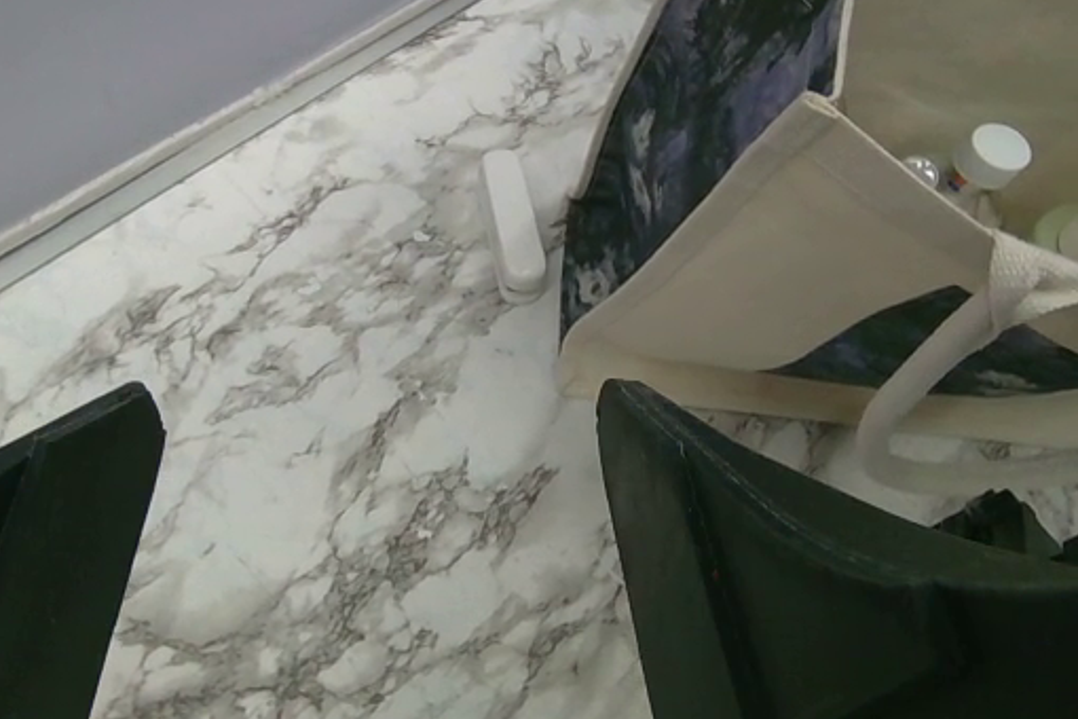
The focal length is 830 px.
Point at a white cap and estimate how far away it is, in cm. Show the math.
Position in the image: (994, 153)
Endpoints: (969, 179), (1016, 131)
Size in the image = sqrt((1016 - 969)**2 + (179 - 131)**2) = 67 px
Actual size ~ 3.4 cm
Depth = focal length * actual size / size in the image = 830 * 3.4 / 67 = 42.1 cm
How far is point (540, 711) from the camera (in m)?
0.454
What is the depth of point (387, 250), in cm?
58.1
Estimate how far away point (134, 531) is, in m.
0.136
